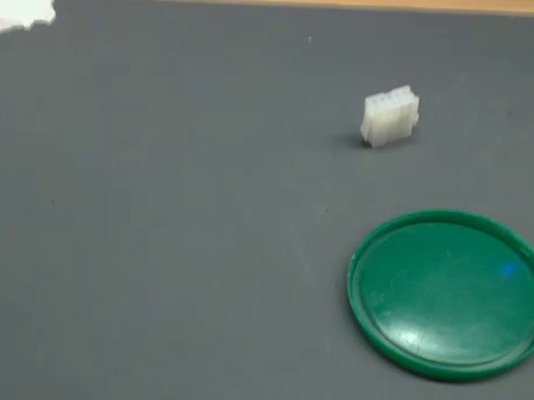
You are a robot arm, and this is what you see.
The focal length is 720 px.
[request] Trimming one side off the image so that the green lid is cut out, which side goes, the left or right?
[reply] right
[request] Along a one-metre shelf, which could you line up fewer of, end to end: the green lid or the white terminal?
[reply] the green lid
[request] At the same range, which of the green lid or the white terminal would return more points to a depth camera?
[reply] the green lid
